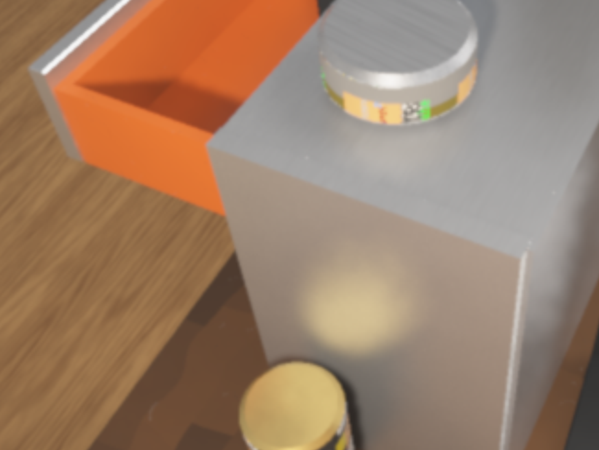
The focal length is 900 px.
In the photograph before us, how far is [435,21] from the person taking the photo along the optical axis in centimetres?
47.0

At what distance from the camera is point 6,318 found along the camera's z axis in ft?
6.501

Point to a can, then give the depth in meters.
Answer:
(301, 443), 0.554 meters

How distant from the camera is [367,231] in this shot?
0.458m

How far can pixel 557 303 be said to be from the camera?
55.1 cm

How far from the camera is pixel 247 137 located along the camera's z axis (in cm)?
47.9
